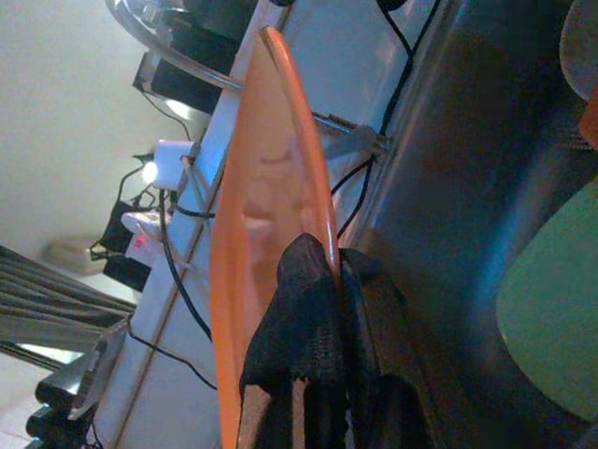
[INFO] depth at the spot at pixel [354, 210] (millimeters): 533
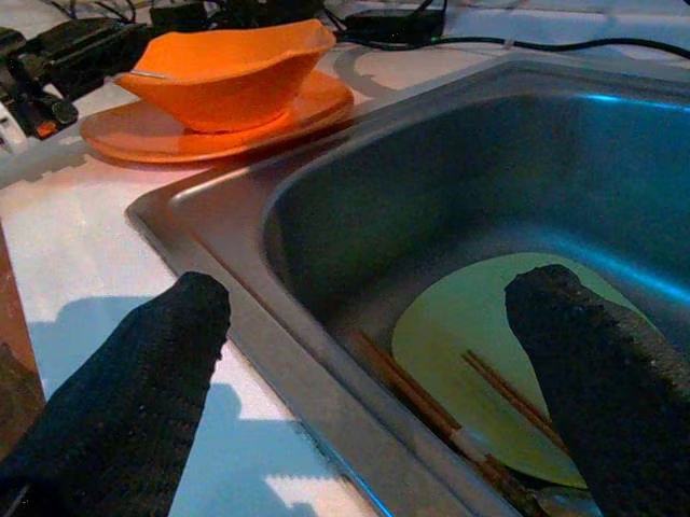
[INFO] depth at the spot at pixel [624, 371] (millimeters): 66
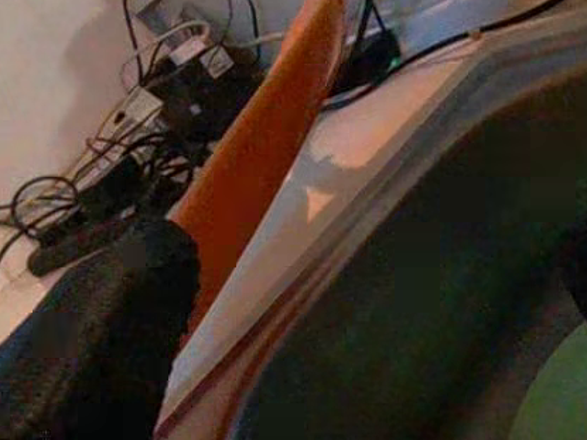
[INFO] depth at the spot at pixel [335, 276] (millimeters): 341
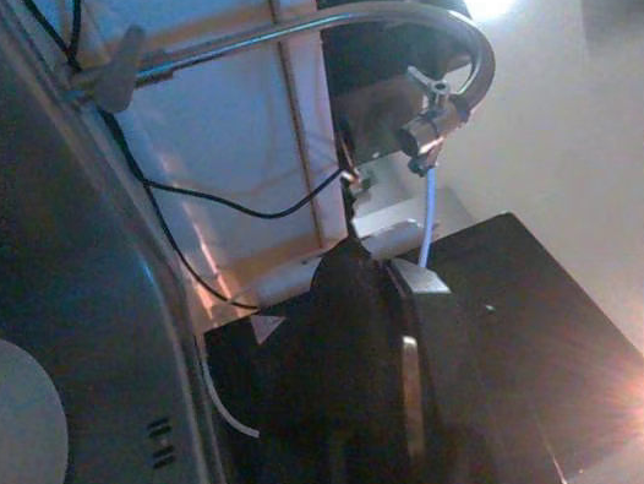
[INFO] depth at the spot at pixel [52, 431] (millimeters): 440
